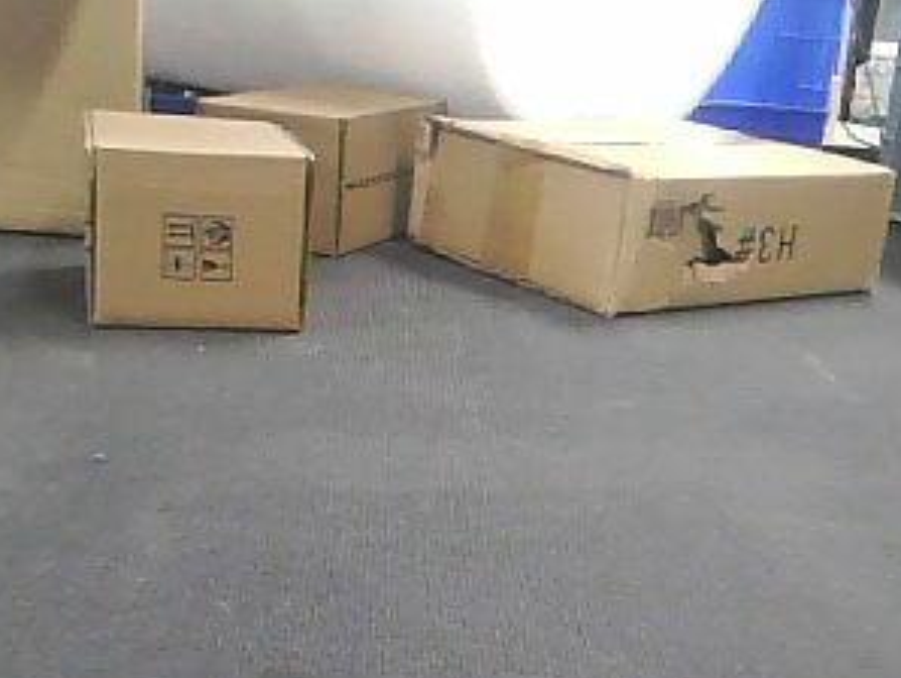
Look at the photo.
Question: Can I get the width of the brown cardboard box located at (x=195, y=198) (centimeters)? Just the number.
Answer: 10.8

